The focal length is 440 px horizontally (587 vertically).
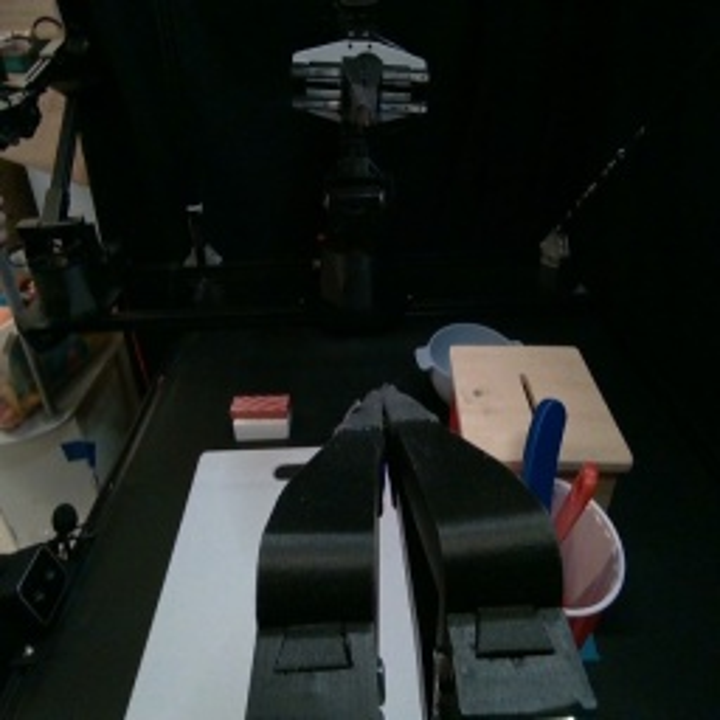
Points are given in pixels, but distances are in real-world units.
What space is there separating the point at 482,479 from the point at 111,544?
49.2cm

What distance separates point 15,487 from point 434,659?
107.9cm

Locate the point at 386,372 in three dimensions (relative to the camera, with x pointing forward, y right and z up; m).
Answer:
(0.679, 0.037, -0.014)

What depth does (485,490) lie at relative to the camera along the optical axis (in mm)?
83

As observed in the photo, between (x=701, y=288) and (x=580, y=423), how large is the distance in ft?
0.93

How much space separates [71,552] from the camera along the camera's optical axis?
0.44 m

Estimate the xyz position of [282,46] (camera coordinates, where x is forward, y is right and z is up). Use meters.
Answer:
(0.768, -0.141, 0.414)

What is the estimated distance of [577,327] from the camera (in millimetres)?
764

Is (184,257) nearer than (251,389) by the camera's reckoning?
No

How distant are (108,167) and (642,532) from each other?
0.95 meters

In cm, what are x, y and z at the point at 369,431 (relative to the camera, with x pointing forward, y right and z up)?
(11.1, 0.2, -1.3)

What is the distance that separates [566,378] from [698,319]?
23.7 centimetres

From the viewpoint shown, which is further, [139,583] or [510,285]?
[510,285]

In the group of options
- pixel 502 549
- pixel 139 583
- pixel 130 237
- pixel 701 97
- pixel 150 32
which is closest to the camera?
pixel 502 549

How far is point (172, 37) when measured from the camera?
29.59 inches

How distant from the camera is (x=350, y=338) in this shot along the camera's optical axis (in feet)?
2.45

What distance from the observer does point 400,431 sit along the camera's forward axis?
0.365 ft

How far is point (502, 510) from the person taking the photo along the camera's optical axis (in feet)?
0.25

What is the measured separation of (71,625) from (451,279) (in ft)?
2.34

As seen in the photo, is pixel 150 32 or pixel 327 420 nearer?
pixel 327 420

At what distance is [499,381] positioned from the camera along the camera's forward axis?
48.5 cm

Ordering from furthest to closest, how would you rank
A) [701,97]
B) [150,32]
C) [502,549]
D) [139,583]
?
[150,32], [701,97], [139,583], [502,549]

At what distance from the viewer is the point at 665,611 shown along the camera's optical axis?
407 mm
